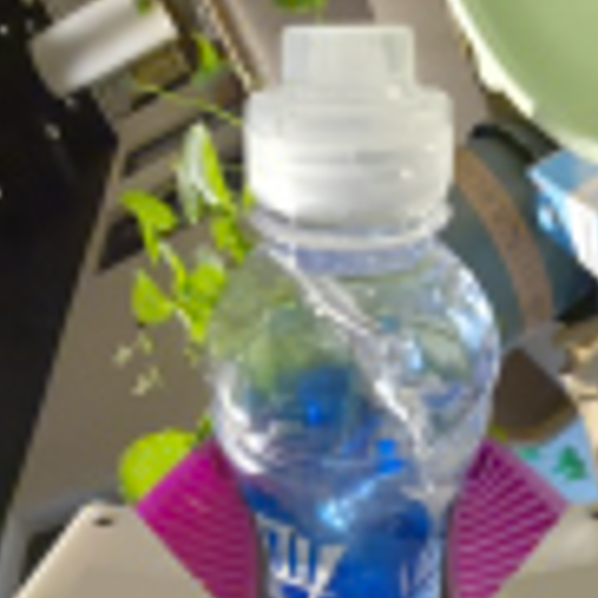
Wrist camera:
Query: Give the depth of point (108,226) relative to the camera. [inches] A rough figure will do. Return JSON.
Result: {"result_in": 172}
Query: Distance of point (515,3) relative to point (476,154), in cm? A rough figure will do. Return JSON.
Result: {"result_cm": 19}
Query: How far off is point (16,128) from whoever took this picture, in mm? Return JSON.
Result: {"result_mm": 4443}
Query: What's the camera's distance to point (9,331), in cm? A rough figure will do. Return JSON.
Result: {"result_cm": 288}
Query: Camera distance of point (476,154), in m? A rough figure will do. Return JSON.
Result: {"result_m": 0.32}
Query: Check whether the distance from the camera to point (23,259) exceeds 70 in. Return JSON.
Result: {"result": true}
